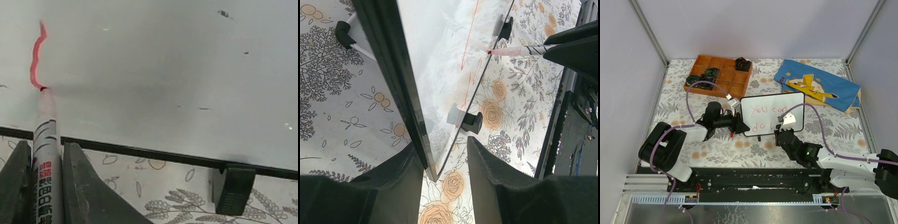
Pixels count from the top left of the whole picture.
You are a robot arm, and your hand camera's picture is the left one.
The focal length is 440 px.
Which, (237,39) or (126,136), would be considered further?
(126,136)

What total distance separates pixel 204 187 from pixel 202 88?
2.78 inches

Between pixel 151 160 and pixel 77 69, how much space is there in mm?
78

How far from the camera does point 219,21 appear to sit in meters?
0.175

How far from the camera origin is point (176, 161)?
0.730 feet

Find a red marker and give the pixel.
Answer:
(42, 187)

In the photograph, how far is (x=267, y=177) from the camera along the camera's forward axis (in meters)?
0.250

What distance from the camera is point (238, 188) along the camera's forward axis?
8.48 inches

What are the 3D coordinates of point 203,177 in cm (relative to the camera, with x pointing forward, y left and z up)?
(24.5, -2.7, -3.5)

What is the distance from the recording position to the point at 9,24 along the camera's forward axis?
0.174 meters

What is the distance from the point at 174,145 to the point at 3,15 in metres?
0.100

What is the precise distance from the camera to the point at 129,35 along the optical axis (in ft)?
0.585

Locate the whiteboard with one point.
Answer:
(186,25)

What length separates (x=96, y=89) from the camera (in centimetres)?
19.6

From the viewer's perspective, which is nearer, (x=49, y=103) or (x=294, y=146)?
(x=49, y=103)

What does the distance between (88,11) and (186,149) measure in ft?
0.276

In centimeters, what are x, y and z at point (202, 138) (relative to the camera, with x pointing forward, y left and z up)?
(21.2, -2.3, -1.2)

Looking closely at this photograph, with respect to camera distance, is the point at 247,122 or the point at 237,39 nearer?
the point at 237,39

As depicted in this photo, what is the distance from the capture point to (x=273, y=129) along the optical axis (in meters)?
0.209
